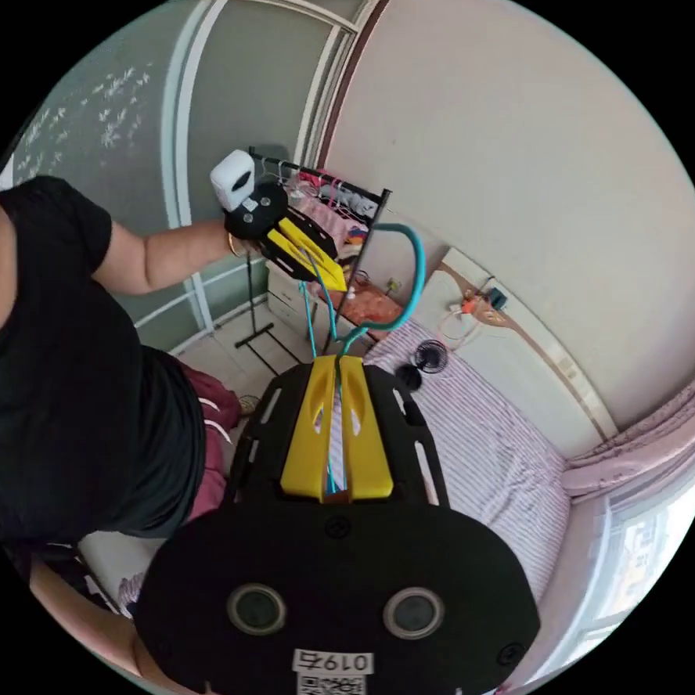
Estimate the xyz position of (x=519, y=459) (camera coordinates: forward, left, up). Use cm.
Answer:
(112.7, -120.0, -74.8)

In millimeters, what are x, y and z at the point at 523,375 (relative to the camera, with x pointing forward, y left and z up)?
(1236, -1218, -178)

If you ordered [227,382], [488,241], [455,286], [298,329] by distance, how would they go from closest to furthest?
[488,241], [455,286], [227,382], [298,329]

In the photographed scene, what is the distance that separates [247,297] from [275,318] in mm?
325

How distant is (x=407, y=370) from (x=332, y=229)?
0.931 meters

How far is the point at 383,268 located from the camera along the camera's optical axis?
5.107 ft

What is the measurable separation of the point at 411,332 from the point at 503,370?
722mm

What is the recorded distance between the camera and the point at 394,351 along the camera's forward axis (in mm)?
1378

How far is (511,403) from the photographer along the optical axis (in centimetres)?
137.3

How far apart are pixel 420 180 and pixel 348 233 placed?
536mm

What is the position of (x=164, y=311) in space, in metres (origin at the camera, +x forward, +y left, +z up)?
(1.199, 1.277, 0.264)

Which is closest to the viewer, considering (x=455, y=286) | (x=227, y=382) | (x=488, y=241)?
(x=488, y=241)

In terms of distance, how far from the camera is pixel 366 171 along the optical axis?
1.121 meters

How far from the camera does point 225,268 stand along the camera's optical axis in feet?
4.765

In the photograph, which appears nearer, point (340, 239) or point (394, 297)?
point (340, 239)

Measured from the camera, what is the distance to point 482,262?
3.617 ft

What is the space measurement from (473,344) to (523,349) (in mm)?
350

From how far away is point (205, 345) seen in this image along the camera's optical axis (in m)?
1.667

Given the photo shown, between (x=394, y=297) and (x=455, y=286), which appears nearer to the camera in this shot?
(x=455, y=286)

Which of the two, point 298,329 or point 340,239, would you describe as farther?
point 298,329

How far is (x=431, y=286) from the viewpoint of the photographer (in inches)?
52.16

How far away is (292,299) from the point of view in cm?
165.2

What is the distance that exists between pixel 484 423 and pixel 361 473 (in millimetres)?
1546
